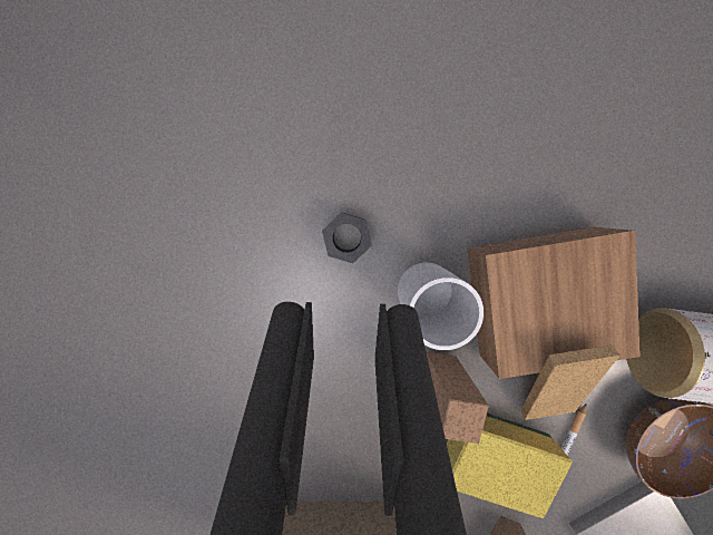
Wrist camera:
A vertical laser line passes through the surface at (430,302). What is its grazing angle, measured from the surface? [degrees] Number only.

90

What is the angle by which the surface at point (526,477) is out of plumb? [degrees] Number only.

90

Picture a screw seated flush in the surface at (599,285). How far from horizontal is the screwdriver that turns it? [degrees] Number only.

90

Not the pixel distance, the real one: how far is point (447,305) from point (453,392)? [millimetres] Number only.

83

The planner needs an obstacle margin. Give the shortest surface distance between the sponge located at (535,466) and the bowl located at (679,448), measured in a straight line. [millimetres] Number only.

60

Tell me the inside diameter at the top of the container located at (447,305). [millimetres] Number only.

48

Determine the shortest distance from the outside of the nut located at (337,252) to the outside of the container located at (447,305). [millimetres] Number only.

40

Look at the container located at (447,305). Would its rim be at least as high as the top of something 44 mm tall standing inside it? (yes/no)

Yes.

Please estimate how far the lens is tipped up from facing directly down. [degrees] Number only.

10

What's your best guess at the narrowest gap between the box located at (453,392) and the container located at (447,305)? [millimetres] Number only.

33

